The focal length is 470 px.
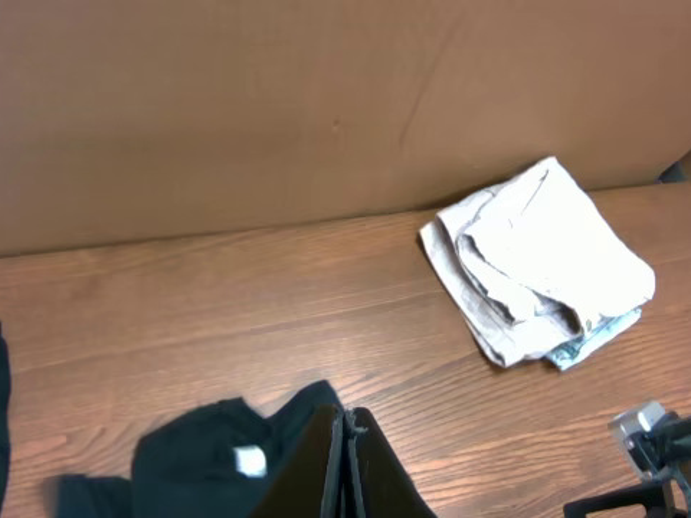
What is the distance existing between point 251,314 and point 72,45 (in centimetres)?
37.1

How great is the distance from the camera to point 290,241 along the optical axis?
2.349 feet

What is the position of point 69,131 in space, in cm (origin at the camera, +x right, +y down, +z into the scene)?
(-27.8, -12.8, 46.8)

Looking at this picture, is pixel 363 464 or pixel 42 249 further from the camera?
pixel 42 249

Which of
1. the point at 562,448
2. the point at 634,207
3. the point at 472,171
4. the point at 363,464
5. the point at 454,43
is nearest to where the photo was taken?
the point at 363,464

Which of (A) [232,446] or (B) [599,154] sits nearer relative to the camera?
(A) [232,446]

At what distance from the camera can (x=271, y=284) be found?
0.669 m

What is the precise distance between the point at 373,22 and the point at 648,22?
34.7 centimetres

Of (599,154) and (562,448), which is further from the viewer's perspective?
(599,154)

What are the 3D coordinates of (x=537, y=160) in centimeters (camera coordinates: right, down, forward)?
(30.9, -15.9, 75.1)

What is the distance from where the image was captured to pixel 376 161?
0.641 m

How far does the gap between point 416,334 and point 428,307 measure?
5.1 cm

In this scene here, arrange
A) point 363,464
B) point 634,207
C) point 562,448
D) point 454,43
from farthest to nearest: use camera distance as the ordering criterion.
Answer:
1. point 634,207
2. point 562,448
3. point 454,43
4. point 363,464

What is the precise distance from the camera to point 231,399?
0.570 meters

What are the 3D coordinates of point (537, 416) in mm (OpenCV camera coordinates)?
(257, 211, 622)

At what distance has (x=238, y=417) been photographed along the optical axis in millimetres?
537

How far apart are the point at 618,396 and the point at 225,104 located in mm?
646

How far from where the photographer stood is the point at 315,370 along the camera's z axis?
610mm

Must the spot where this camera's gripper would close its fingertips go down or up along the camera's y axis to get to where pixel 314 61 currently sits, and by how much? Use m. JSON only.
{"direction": "up", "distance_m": 0.231}

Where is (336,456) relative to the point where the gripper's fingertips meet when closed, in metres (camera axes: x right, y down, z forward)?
(0.000, -0.003, -0.021)

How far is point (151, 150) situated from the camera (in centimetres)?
51.7

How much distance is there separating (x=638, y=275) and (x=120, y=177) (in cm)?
70.9

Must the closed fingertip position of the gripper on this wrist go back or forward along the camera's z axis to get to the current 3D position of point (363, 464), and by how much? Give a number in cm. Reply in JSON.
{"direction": "back", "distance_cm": 2.7}

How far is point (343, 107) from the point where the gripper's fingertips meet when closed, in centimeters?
48.4

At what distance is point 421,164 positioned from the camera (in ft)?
2.219

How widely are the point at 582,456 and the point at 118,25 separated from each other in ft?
2.306

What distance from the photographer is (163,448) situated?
1.670 feet
